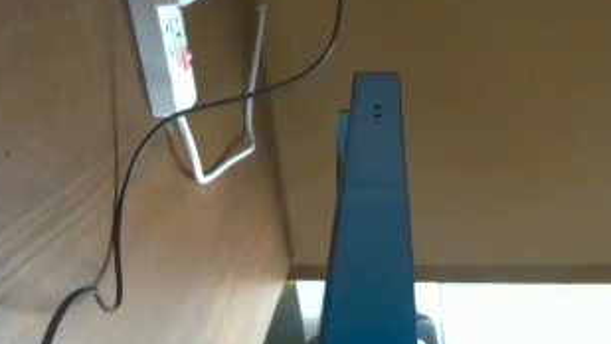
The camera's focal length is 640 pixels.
What's the z-distance of the spot at pixel (436, 188) from the camera?
Roughly 100.0 cm from the viewpoint.

Can you tell how far the spot at pixel (449, 214) is from the camera?
101.3 cm.

Give me the range from the camera to the spot at pixel (91, 218).
Approximately 49.9 cm.

I'd like to know the distance between the spot at pixel (436, 188) and the spot at pixel (584, 303).
approx 227.7 cm

Please give distance of the spot at pixel (449, 214) from the spot at pixel (182, 0).
Approximately 60.6 cm.

Tell me the distance between the spot at pixel (428, 236) and the spot at pixel (91, 218).
65.3 cm

